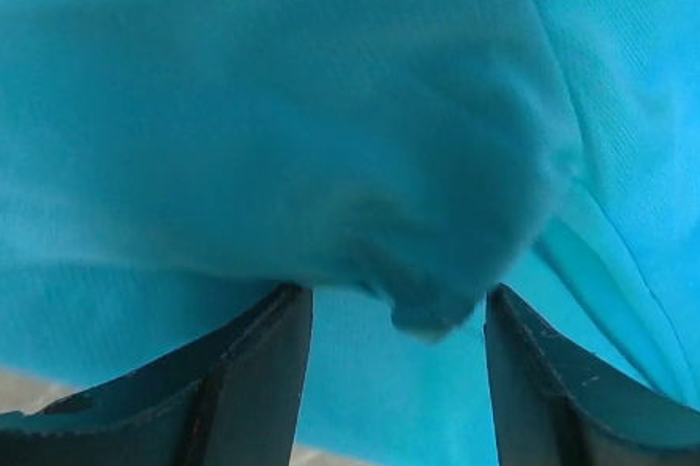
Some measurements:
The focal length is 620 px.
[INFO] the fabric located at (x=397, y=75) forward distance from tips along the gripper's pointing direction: 0.022 m.
